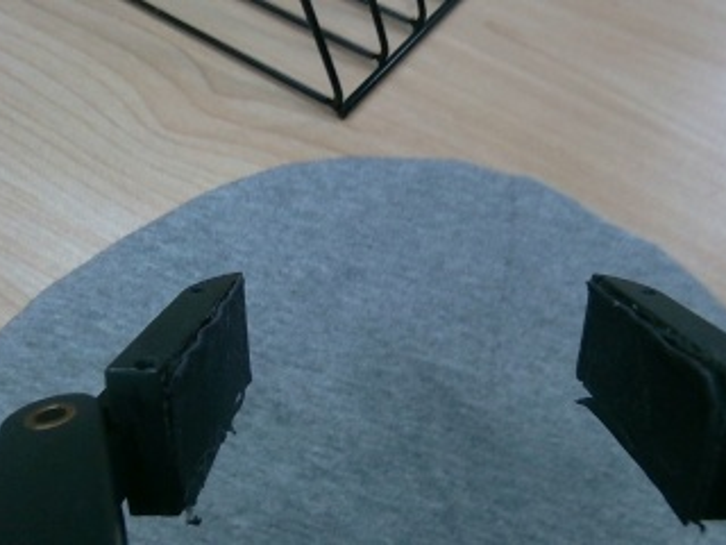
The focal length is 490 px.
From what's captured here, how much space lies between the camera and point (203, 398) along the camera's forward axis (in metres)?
0.07

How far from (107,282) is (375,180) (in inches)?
3.50

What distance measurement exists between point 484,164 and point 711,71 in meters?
0.13

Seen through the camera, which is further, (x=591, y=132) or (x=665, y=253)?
(x=591, y=132)

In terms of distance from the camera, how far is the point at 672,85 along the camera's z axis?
21.5cm

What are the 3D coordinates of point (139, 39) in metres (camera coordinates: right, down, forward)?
(-0.092, -0.096, 0.203)

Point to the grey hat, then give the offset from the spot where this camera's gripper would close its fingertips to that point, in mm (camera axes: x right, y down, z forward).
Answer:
(402, 330), offset (1, 11, 33)

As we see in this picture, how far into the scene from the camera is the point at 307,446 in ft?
0.42

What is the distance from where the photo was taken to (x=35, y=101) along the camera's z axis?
0.18 metres

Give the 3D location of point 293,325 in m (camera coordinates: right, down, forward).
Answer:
(-0.020, 0.015, 0.143)

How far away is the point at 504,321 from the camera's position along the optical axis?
0.15m

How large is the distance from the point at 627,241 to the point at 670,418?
10.7 cm

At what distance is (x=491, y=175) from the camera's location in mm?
173

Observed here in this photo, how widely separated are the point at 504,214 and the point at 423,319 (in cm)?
4.9

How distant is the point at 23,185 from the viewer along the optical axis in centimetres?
16.4

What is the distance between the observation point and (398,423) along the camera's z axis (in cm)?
13.2

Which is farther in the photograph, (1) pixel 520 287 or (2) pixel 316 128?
(2) pixel 316 128

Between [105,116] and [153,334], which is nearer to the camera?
[153,334]
